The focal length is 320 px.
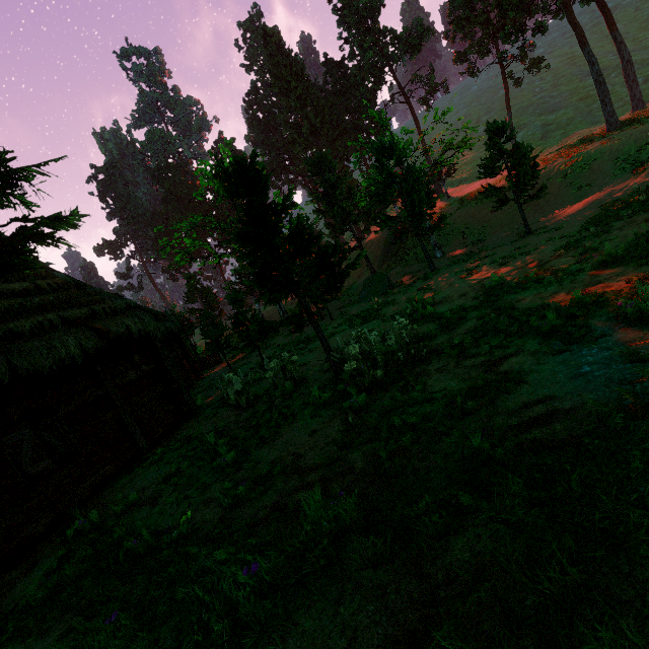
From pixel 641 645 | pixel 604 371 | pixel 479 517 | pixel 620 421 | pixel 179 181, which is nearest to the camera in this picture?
pixel 641 645

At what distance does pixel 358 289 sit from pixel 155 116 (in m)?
81.1

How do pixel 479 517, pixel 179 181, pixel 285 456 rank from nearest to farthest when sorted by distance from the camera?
pixel 479 517
pixel 285 456
pixel 179 181

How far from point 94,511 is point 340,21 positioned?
56597 mm

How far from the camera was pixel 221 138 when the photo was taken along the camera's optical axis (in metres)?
58.0

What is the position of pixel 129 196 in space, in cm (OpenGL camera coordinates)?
(-3685, 2421, -6125)

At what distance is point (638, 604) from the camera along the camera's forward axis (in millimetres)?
1321

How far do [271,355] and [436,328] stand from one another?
10882mm

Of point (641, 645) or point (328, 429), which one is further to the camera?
point (328, 429)

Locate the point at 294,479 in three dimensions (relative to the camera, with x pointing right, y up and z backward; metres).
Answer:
(-0.45, -2.30, -4.83)

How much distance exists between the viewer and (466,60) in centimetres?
3506

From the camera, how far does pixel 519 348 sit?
218 inches

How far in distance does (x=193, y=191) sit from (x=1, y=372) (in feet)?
192

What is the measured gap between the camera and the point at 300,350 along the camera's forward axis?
50.3ft

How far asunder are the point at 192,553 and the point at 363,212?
106 feet

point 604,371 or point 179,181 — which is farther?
point 179,181

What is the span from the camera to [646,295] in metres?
4.64

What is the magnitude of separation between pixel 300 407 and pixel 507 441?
533 cm

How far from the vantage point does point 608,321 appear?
4996 mm

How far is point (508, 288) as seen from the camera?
9047 millimetres

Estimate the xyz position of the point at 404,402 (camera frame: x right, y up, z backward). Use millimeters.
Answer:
(1363, -1328, -5555)

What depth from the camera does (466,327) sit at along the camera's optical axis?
7.81 m
